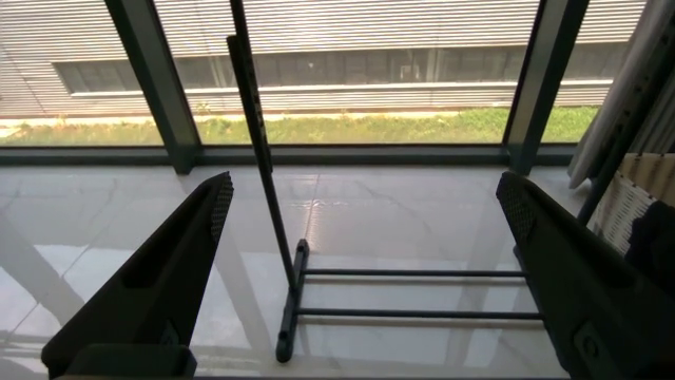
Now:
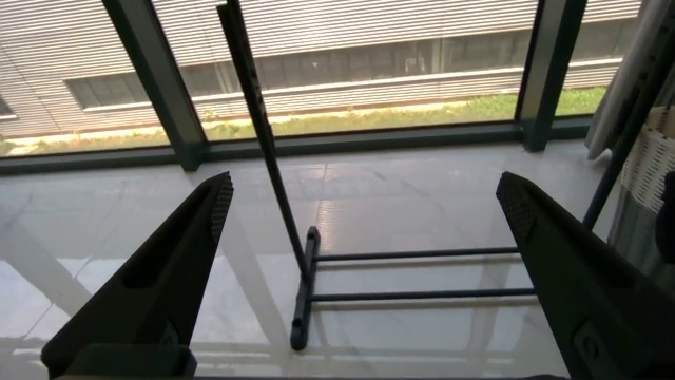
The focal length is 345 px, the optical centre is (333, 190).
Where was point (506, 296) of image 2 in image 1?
[482, 318]
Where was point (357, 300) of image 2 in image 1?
[341, 314]
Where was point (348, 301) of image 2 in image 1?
[333, 314]
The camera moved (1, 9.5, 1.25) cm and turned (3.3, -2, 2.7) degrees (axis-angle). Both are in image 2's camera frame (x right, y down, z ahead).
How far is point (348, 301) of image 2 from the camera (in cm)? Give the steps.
Same point in image 1: (333, 314)
Lens distortion: small
With the camera's turn undone = (333, 314) rotated by (-3.3, 2, -2.7) degrees = (352, 337)
Parallax in y = 337 - 301 = 36 px
Pixels from centre = 337 - 190 = 147 px
Depth = (focal length × move down - pixels from centre × move ahead) / parallax = (345 × 9.5 - 147 × 1.25) / 36 = (3277.5 - 183.75) / 36 = 3093.75 / 36 = 85.9 cm
